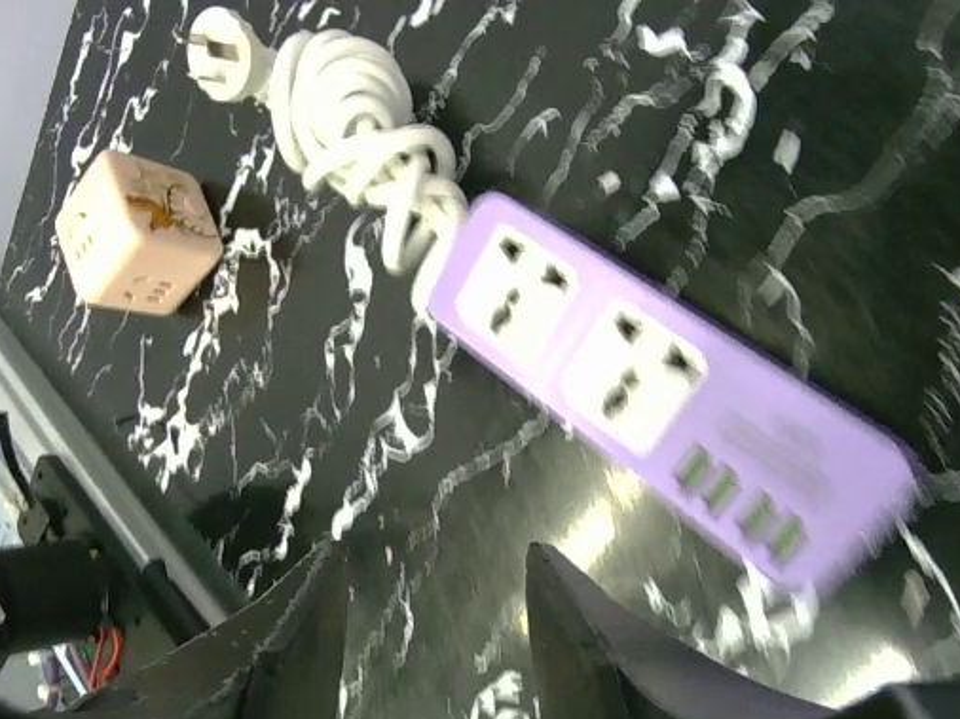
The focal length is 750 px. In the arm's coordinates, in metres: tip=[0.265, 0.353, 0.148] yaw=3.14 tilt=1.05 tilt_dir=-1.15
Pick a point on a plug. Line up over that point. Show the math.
Plug: at (232, 61)
Spot straight below the gripper: (666, 531)
Error right in the picture ≈ -0.160 m
Error up in the picture ≈ 0.198 m
Picture right, in the arm's axes = (cos(yaw), sin(yaw)) = (cos(3.14), sin(3.14)) = (-1.000, 0.002)
Picture up, in the arm's axes = (-sin(yaw), cos(yaw)) = (-0.002, -1.000)
Move = error right * picture right + error up * picture up = -0.160 * (-1.000, 0.002) + 0.198 * (-0.002, -1.000) = (0.160, -0.198) m
New position = tip + move = (0.265, 0.353) + (0.160, -0.198) = (0.425, 0.155) m
Distance to move = sqrt(0.160^2 + (-0.198)^2) = 0.255 m
Already lined up (within 0.02 m)? 0.255 >= 0.02, so no
